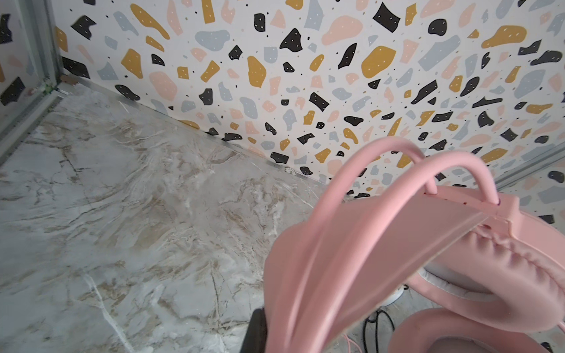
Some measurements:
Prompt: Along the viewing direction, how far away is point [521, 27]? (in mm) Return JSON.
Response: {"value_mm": 457}

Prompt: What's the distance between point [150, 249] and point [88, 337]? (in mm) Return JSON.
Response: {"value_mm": 128}

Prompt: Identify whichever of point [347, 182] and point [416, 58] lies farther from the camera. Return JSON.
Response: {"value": "point [416, 58]"}

